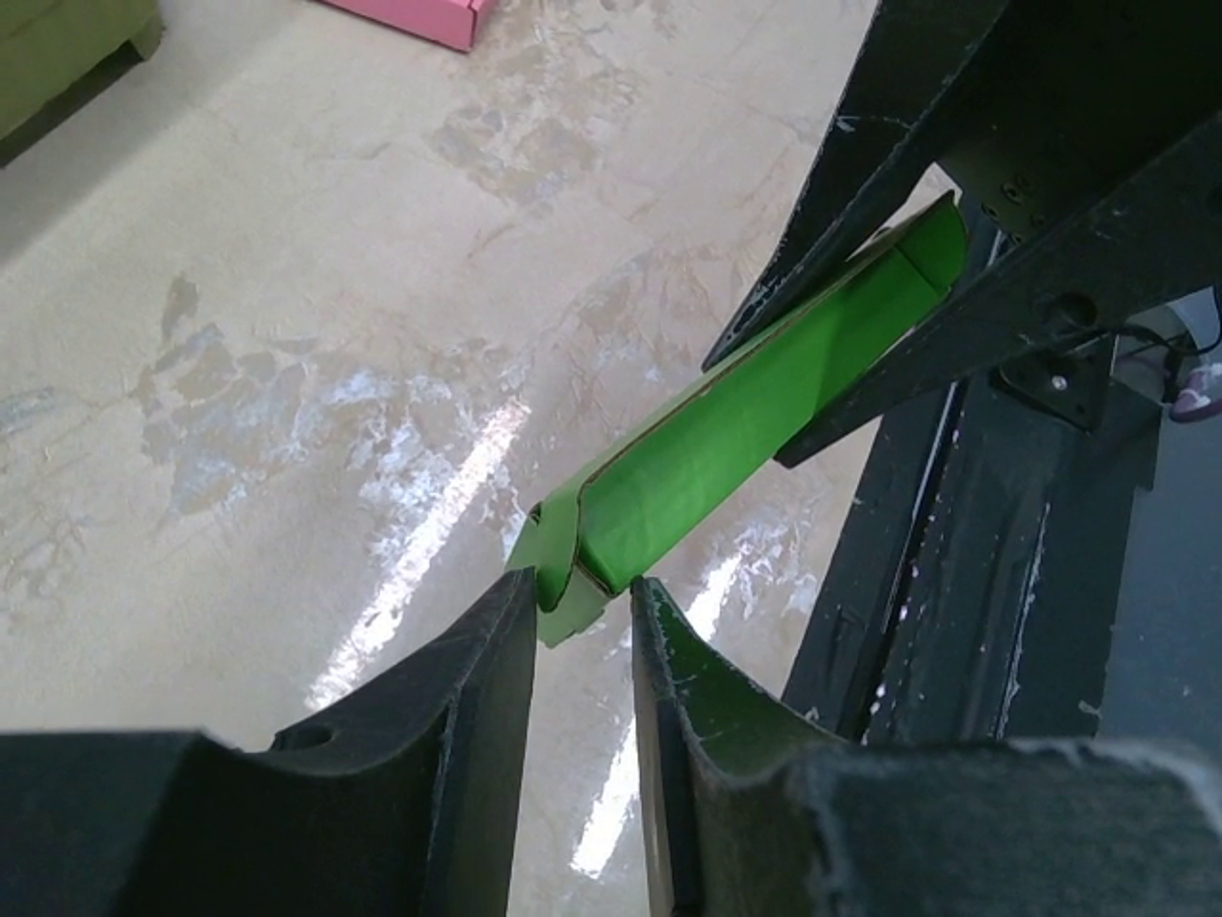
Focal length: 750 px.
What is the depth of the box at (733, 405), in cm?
17.1
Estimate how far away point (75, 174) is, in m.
0.351
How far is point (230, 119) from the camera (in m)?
0.384
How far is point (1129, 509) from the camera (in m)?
0.421
